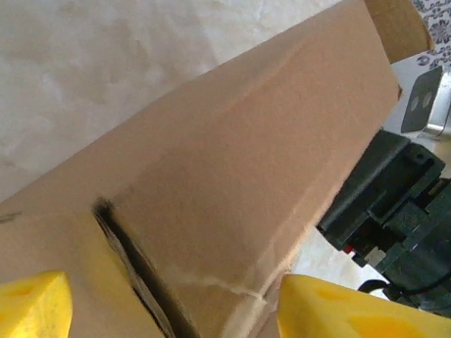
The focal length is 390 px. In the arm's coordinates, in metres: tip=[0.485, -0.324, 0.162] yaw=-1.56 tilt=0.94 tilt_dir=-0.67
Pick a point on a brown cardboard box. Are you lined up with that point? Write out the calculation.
Brown cardboard box: pixel (216, 179)
Spot straight below the gripper: (175, 291)
Error right in the image ≈ 0.003 m
Error up in the image ≈ 0.027 m
Image right, in the arm's axes = (cos(yaw), sin(yaw)) = (cos(-1.56), sin(-1.56)) = (0.011, -1.000)
Image up, in the arm's axes = (-sin(yaw), cos(yaw)) = (1.000, 0.011)
Move = error right × image right + error up × image up = 0.003 × (0.011, -1.000) + 0.027 × (1.000, 0.011) = (0.027, -0.003) m
Goal = tip + move = (0.485, -0.324) + (0.027, -0.003) = (0.512, -0.327) m
Distance to move = √(0.027² + (-0.003)²) = 0.027 m
Lined up (within 0.02 m)? 0.027 ≥ 0.02, so no
